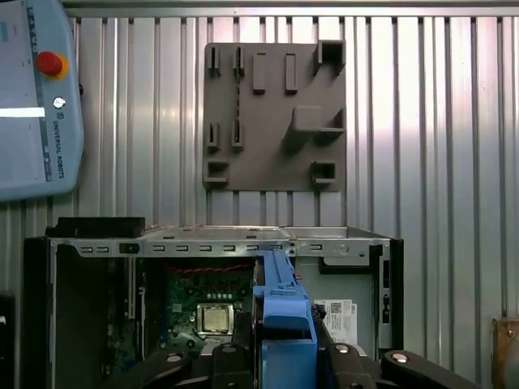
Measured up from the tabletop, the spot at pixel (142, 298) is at 8.3 cm.
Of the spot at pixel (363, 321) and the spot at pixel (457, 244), the spot at pixel (363, 321) is higher.
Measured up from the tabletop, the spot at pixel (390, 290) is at 16.5 cm.
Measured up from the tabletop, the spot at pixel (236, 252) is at 17.0 cm.
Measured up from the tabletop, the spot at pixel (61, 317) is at 15.1 cm.
